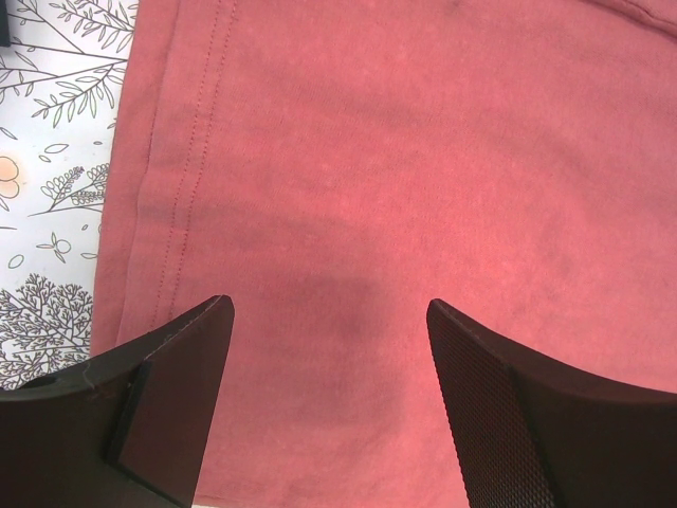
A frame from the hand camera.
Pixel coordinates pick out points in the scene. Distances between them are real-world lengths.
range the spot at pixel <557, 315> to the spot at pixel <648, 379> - 6.5 cm
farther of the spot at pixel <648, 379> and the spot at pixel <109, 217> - The spot at pixel <648, 379>
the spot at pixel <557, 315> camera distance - 19.8 cm
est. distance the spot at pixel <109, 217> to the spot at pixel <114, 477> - 12.0 cm
